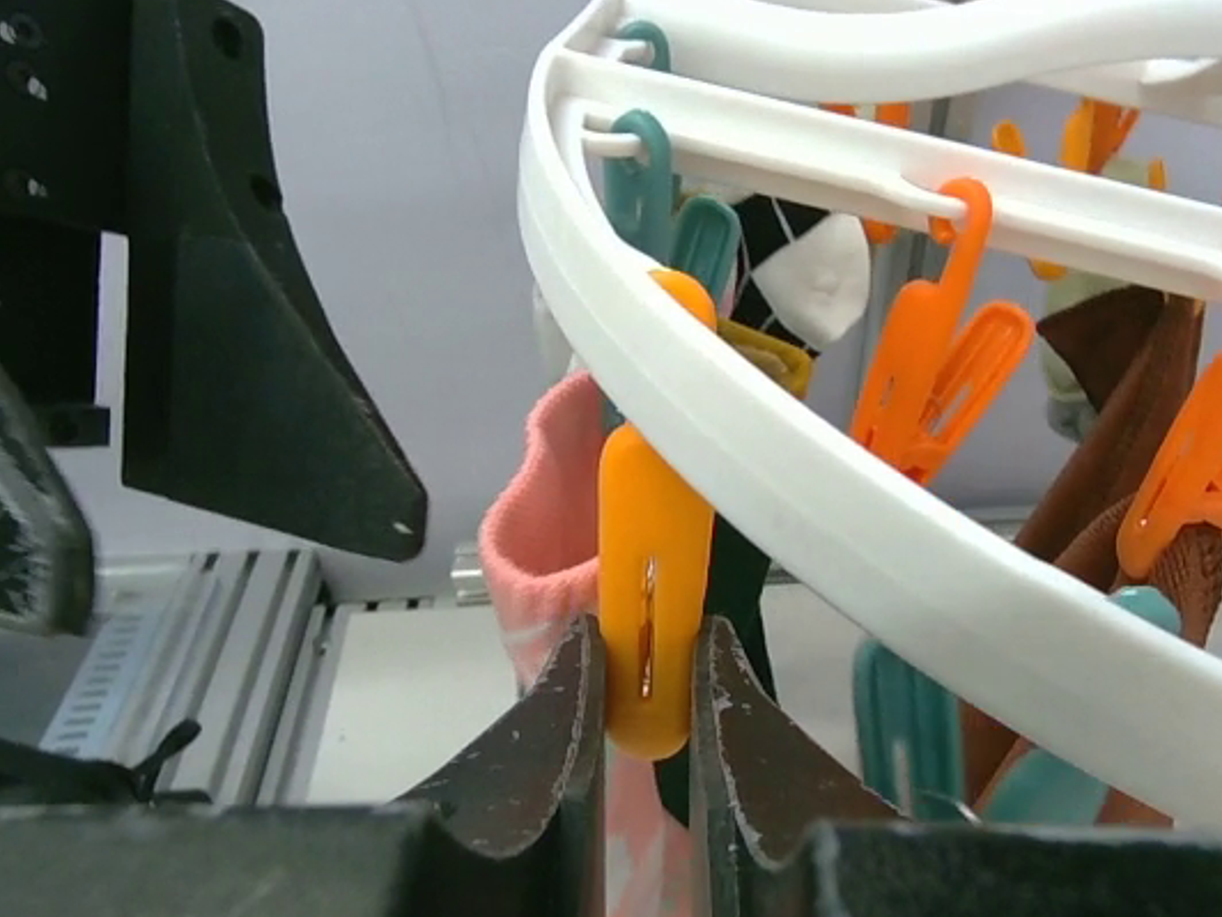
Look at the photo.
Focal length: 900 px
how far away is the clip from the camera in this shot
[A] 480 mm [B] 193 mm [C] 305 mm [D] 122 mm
D
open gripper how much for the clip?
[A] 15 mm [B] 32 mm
A
